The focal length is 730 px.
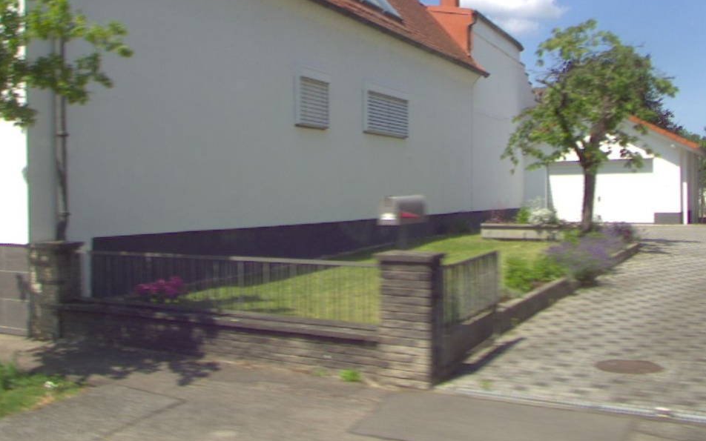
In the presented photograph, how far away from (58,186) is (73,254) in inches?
32.1

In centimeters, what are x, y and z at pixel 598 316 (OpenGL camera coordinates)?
(281, -106, -858)

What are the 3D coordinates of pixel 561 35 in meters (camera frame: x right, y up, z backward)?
(3.72, 3.21, -13.26)

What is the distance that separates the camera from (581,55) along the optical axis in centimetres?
1257

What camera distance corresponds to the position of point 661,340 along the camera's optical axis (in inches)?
285

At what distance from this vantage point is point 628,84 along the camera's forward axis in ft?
44.0

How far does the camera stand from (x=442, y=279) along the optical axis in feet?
18.5

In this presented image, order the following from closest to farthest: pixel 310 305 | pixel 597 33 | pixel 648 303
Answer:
pixel 310 305, pixel 648 303, pixel 597 33

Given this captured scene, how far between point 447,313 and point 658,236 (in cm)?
1571

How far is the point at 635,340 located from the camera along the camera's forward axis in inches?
284

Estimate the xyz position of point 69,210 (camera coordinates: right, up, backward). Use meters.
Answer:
(-3.16, 0.10, -7.91)

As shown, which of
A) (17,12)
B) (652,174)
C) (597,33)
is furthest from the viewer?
(652,174)

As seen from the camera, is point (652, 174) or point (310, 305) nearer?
point (310, 305)

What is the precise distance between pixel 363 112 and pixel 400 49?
7.15 ft

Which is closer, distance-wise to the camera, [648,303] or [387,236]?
[648,303]

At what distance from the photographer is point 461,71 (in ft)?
62.7

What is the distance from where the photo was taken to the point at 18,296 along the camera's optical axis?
7717 mm

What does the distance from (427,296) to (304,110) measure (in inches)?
288

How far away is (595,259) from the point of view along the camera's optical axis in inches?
415

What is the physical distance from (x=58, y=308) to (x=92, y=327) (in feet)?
1.61

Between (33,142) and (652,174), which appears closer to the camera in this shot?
(33,142)

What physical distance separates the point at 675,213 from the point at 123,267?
2018 centimetres

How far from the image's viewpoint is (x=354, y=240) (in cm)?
1425
